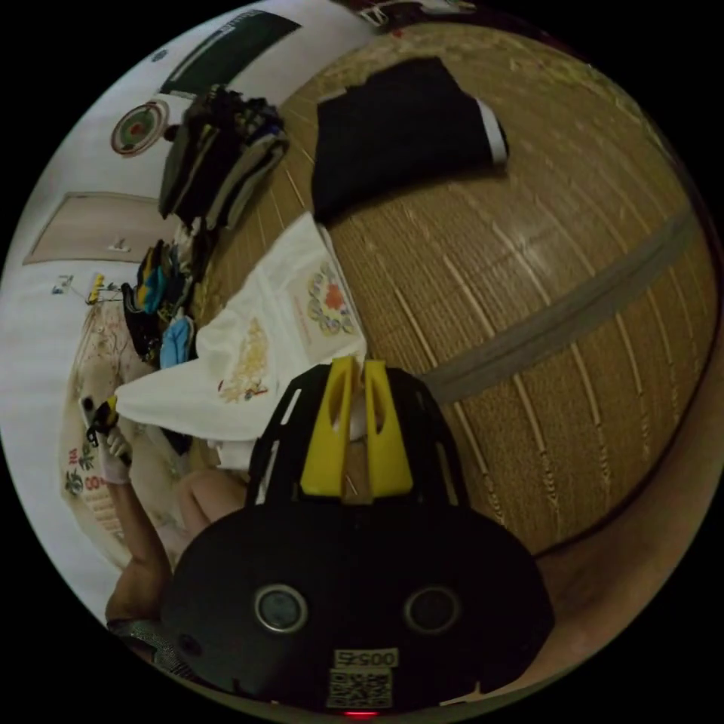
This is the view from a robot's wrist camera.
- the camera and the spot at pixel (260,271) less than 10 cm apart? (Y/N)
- N
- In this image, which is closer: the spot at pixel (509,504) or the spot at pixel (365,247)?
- The spot at pixel (509,504)
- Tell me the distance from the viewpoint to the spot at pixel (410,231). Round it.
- 20 cm
